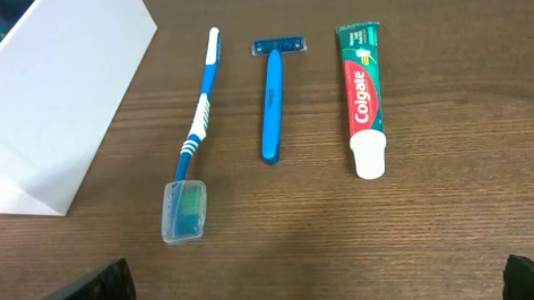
Which side of the toothpaste tube do I nudge, left or right, so it ends up closer to the middle of the image? Right
Assuming grippers parked at each side edge of the image and the closer one picks things up, will the right gripper pick up the toothpaste tube? Yes
